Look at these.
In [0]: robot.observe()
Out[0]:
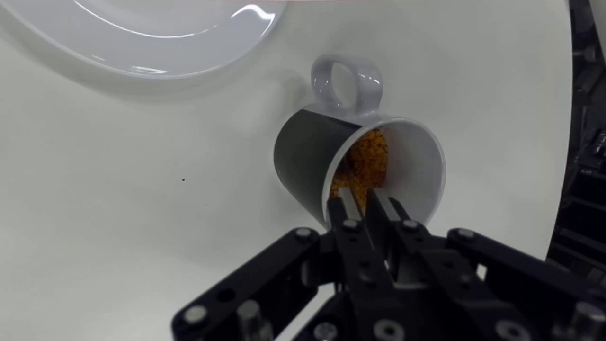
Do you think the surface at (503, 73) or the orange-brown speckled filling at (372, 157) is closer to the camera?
orange-brown speckled filling at (372, 157)
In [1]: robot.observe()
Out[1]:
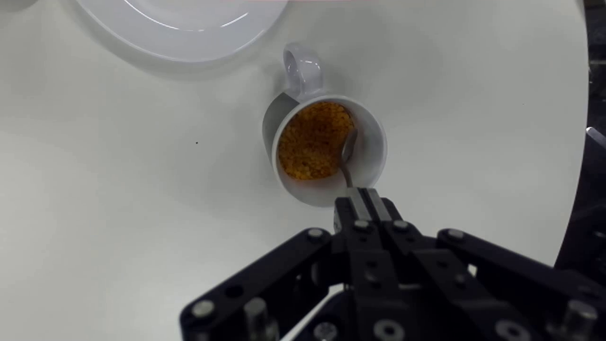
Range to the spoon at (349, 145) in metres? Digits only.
0.278
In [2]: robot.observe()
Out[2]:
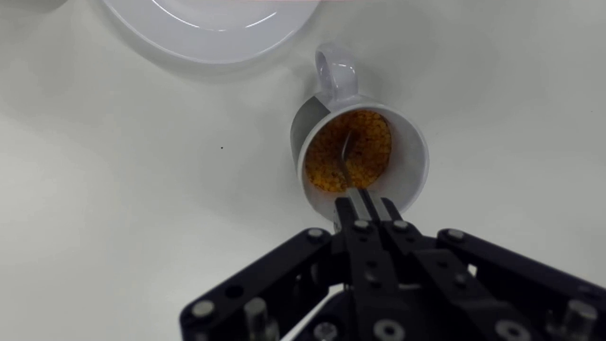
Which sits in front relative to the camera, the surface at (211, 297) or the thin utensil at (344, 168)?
surface at (211, 297)
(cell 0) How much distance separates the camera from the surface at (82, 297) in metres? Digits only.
0.246
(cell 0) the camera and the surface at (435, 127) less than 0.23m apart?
No.
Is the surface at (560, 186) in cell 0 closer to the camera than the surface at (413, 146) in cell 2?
No.
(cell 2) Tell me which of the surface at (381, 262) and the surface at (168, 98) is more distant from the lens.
surface at (168, 98)
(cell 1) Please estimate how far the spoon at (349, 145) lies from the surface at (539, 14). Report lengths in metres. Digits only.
0.267
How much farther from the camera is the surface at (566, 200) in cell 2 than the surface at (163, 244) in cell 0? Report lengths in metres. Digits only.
0.099
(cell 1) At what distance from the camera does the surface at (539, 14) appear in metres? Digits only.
0.346
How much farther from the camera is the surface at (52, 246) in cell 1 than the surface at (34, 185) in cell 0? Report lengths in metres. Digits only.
0.111
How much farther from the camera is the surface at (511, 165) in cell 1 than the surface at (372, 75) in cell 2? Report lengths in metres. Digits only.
0.103
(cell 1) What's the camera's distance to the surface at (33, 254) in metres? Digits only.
0.325
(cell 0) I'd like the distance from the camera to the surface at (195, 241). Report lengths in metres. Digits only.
0.268
